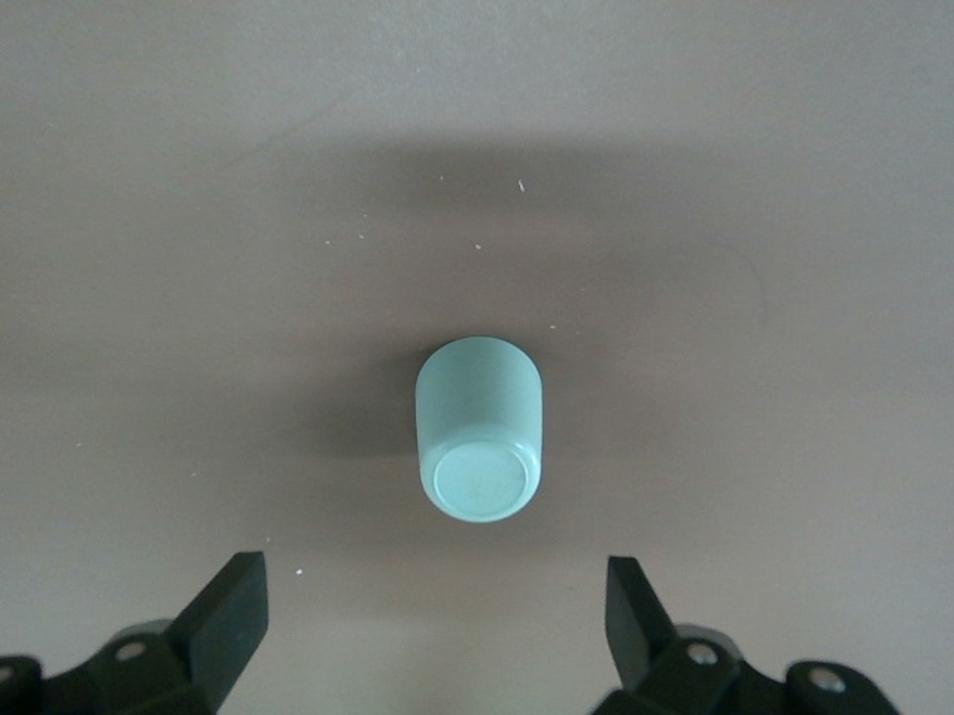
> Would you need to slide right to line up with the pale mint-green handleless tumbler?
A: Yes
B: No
A
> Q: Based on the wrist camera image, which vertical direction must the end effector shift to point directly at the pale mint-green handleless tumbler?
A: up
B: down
A
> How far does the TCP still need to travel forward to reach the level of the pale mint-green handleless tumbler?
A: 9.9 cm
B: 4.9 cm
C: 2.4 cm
A
